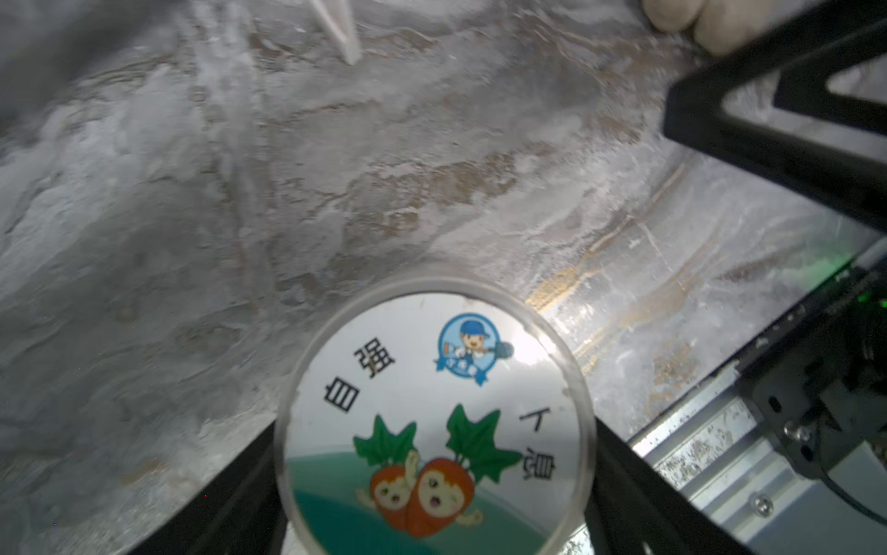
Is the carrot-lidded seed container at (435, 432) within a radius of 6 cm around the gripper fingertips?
Yes
